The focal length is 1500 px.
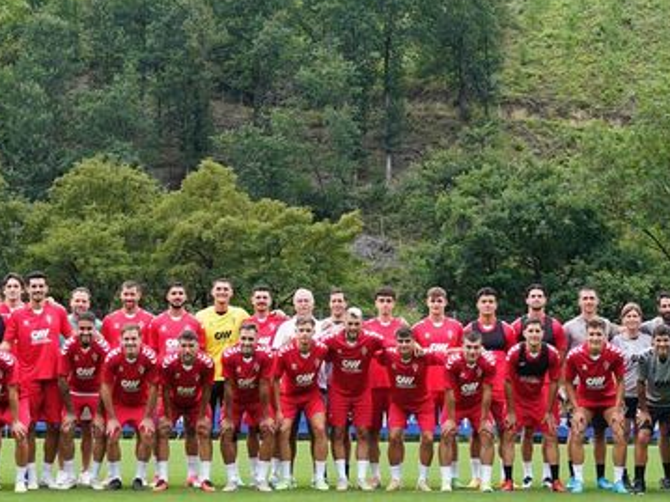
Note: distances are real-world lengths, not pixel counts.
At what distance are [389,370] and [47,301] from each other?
4356mm

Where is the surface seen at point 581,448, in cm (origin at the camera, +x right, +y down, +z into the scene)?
(298, 239, 1845)

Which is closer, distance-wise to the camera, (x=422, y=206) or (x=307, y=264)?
(x=307, y=264)

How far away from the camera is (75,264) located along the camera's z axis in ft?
186

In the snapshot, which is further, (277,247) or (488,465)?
(277,247)

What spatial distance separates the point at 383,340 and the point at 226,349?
196 centimetres

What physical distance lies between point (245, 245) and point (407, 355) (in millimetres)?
37720

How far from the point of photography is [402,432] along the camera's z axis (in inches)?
727

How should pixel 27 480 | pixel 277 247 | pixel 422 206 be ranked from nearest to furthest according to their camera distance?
pixel 27 480, pixel 277 247, pixel 422 206

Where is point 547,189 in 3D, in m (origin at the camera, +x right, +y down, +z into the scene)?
(8.26, -2.40, 58.60)

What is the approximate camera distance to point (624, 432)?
18.4 metres

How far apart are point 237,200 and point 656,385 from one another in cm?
4064

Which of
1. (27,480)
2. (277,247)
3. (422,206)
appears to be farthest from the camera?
(422,206)

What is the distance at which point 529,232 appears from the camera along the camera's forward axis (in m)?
57.5

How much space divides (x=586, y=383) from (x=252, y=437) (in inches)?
163

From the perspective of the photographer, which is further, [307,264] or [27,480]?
[307,264]

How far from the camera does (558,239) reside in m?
58.2

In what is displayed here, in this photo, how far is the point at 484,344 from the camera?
19044 mm

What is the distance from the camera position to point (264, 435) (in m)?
18.2

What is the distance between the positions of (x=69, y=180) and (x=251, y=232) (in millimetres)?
8841

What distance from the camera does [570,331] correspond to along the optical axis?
19.2m

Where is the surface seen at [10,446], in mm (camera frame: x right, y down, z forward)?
(-6176, 3729, 28404)

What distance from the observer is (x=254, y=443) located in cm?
1862
